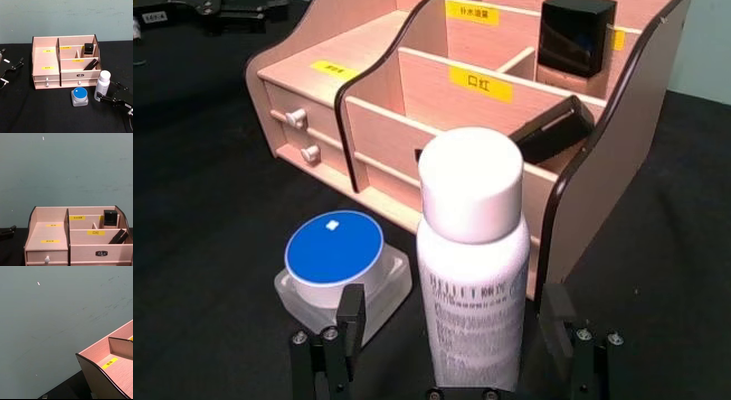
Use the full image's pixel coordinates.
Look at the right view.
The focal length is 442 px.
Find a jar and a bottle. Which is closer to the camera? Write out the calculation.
Jar: at (337, 255), depth ≈ 23.4 cm
Bottle: at (472, 247), depth ≈ 14.9 cm
Comparison: 14.9 < 23.4
Closer: bottle
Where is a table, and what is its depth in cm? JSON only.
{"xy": [188, 226], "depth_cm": 33.8}
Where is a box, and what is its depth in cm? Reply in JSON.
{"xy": [615, 145], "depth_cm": 26.0}
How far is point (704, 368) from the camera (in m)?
0.225
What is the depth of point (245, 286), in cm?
28.9
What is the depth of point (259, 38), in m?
0.661
